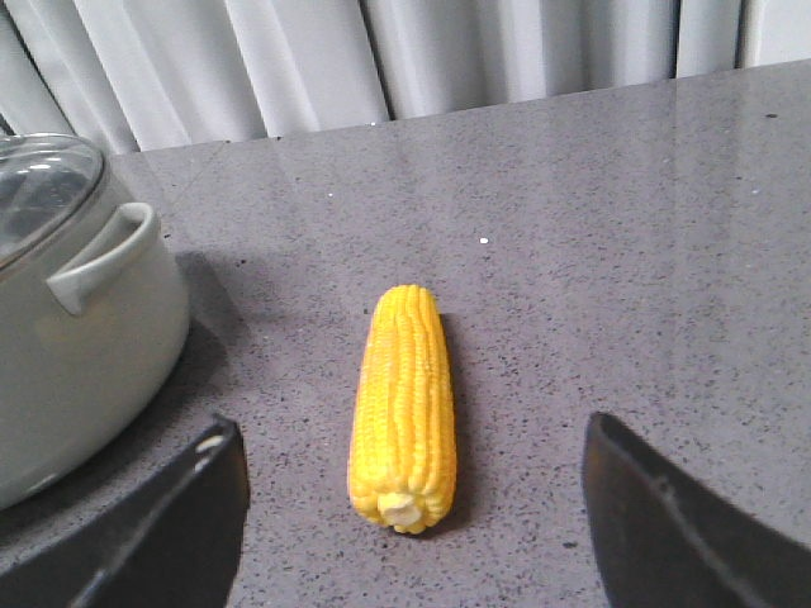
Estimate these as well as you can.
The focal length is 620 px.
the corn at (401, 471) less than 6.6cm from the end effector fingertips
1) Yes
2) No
2)
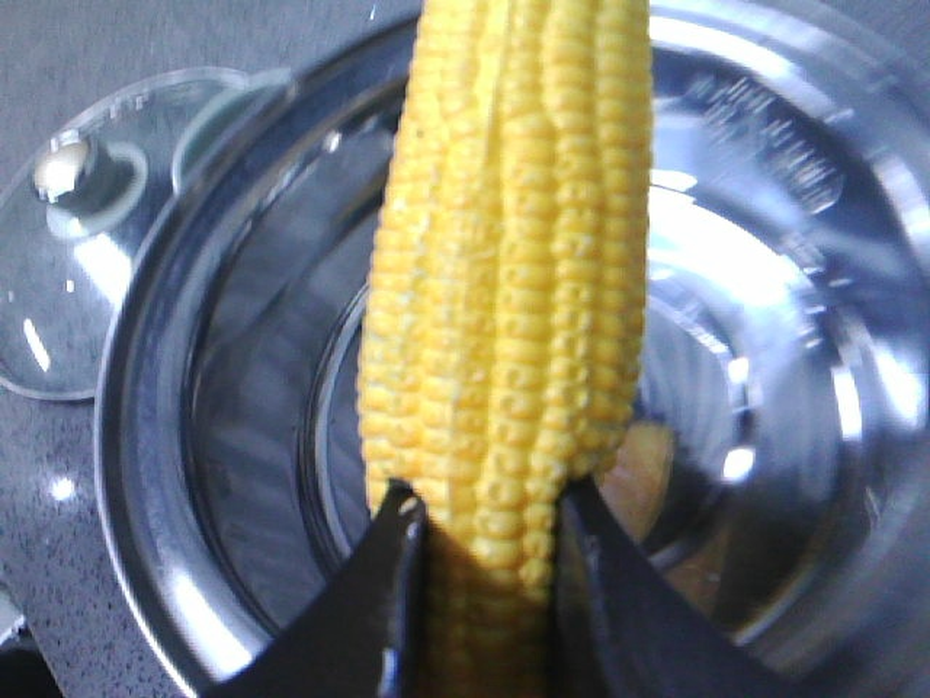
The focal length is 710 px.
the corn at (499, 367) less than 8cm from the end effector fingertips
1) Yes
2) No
1)
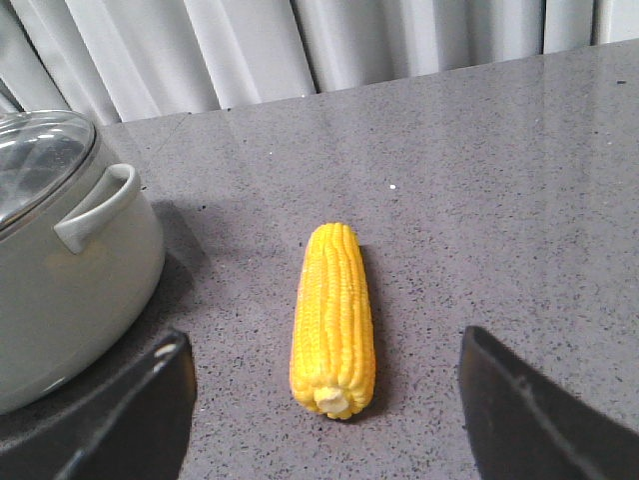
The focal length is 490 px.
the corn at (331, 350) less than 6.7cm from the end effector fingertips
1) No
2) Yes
1)
